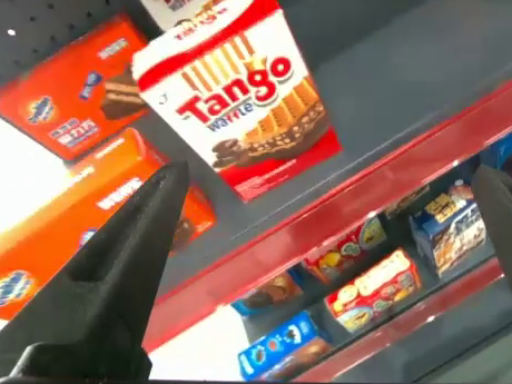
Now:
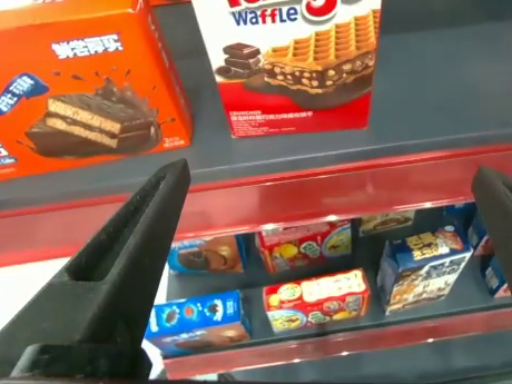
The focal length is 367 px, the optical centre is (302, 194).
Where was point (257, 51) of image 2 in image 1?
[236, 140]
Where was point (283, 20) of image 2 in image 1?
[244, 114]
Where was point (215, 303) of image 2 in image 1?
[290, 329]
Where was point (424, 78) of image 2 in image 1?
[371, 88]
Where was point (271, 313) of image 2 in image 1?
[340, 318]
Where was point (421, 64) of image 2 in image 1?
[364, 76]
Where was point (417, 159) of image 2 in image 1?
[390, 158]
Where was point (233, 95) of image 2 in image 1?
[231, 175]
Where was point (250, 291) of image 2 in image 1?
[315, 306]
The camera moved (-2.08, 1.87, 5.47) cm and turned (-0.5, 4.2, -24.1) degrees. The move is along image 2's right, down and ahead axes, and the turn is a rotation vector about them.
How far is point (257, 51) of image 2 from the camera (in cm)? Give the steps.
In image 1: (236, 140)
Lens distortion: small
Without the rotation = (236, 140) rotated by (0.5, -4.2, 24.1) degrees = (238, 108)
Parallax in y = 108 − 51 = 57 px
Pixels from centre = 108 − 194 = -86 px
Depth = (focal length × move down − pixels from centre × move ahead) ÷ parallax = (367 × 1.87 − (-86) × 5.47) ÷ 57 = (686.29 − (-470.42)) ÷ 57 = 1156.71 ÷ 57 = 20.3 cm
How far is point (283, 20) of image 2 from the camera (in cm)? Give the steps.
In image 1: (244, 114)
Lens distortion: small
Without the rotation = (244, 114) rotated by (0.5, -4.2, 24.1) degrees = (256, 87)
Parallax in y = 87 − 20 = 67 px
Pixels from centre = 87 − 194 = -107 px
Depth = (focal length × move down − pixels from centre × move ahead) ÷ parallax = (367 × 1.87 − (-107) × 5.47) ÷ 67 = (686.29 − (-585.29)) ÷ 67 = 1271.58 ÷ 67 = 19.0 cm
